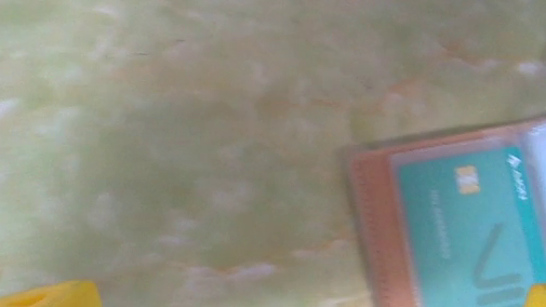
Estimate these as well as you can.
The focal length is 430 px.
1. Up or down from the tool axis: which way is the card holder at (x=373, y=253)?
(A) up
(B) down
(B)
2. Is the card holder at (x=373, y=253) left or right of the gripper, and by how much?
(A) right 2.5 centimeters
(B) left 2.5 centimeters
(A)
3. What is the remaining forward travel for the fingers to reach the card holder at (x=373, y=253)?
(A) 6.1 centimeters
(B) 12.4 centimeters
(A)
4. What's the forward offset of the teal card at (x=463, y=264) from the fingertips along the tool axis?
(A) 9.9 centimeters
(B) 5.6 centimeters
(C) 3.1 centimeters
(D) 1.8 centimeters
(B)
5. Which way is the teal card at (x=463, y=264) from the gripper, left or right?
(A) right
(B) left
(A)
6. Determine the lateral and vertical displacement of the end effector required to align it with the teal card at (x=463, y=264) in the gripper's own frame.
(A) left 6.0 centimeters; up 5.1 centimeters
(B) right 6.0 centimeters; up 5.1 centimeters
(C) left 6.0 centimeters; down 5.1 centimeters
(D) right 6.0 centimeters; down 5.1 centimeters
(D)
